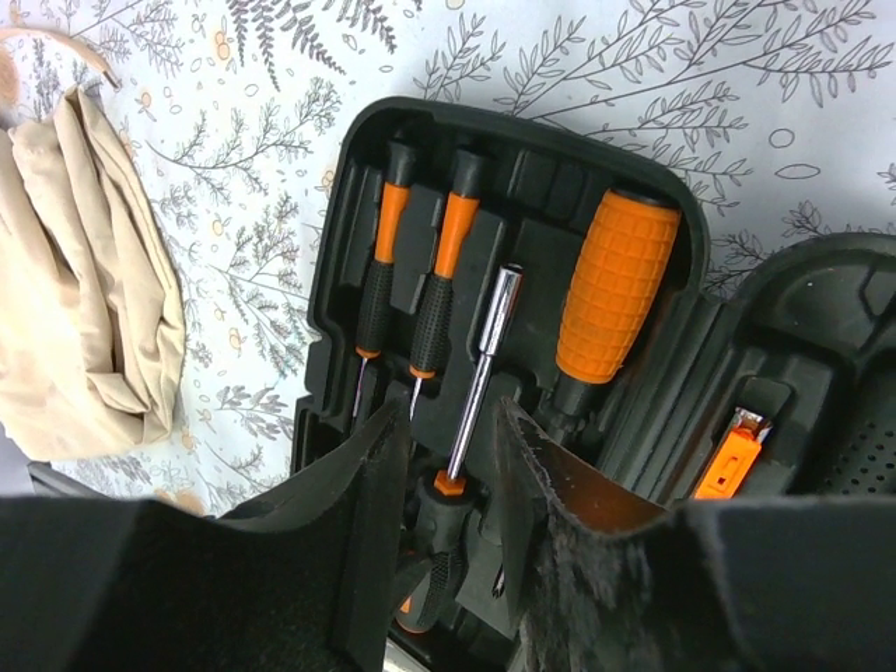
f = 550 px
Suppose the fat orange handle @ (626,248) gets nudged to the right in the picture; would it end up more centred?
No
If the camera rolled a full turn around its lens axis, which side of the image would the fat orange handle be on, right or left?
Right
